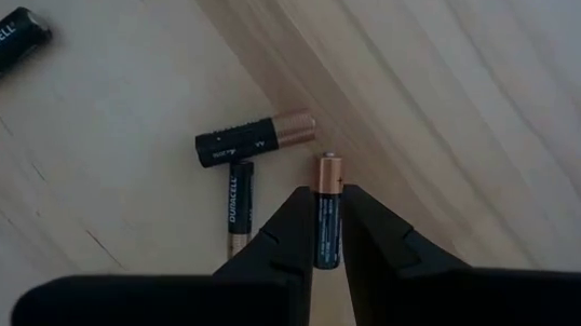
Question: By how much, and which way, is the black-and-copper battery at pixel (7, 43) off to the side of the gripper? No need to be exact.
Answer: 115 mm left

Question: If the gripper moves 20 mm in the direction it points, is it still short of the black-and-copper battery at pixel (7, 43), or not? Yes or no?
Answer: yes

